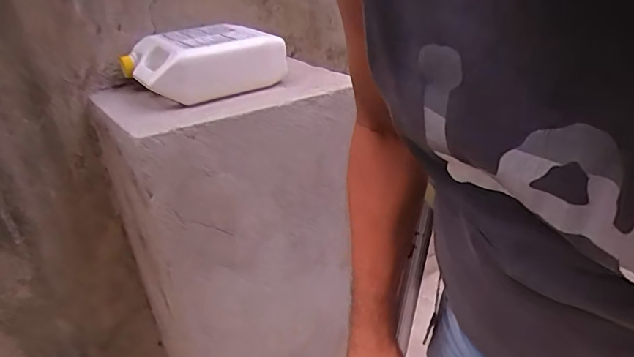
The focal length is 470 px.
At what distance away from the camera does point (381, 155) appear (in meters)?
0.48

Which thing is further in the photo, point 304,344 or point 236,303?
point 304,344

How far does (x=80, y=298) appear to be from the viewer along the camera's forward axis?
1.01 m

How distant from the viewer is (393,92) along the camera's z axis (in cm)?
29.1

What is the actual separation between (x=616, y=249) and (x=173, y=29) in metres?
0.90

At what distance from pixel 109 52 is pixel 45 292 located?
0.51 meters

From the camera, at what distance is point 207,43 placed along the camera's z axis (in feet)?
2.75

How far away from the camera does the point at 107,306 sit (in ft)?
3.46

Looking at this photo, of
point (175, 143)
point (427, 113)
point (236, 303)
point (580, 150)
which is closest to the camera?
point (580, 150)

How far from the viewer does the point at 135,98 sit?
91.4 centimetres

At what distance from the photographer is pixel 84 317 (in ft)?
3.39

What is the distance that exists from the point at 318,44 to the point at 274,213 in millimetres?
484

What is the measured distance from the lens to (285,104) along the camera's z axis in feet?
2.68

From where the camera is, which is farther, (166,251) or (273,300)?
(273,300)

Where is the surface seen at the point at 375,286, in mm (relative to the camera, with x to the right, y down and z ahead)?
(61, 111, 486)

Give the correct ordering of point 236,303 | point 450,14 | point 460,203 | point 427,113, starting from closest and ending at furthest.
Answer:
point 450,14
point 427,113
point 460,203
point 236,303

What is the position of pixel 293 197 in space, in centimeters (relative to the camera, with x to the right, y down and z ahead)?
(-4.6, 3.6, 90.3)

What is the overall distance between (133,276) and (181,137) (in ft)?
1.73

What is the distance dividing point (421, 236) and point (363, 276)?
0.287 feet

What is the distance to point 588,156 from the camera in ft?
0.69

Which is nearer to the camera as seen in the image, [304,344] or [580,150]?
[580,150]

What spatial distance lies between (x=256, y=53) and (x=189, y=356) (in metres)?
0.58

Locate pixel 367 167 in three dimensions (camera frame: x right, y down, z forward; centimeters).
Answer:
(5.2, -1.2, 48.1)
